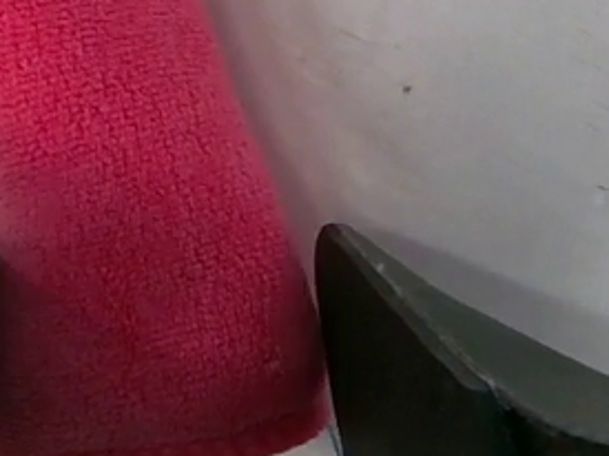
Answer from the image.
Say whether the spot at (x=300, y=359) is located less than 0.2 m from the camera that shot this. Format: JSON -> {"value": true}
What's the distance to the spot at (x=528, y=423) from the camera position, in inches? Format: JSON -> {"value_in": 2.8}
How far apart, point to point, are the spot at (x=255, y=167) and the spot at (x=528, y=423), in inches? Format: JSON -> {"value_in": 3.0}
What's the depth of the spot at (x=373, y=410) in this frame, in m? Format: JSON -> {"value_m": 0.116}
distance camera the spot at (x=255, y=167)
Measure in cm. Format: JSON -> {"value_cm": 14.1}
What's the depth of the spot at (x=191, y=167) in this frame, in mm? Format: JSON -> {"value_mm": 132}
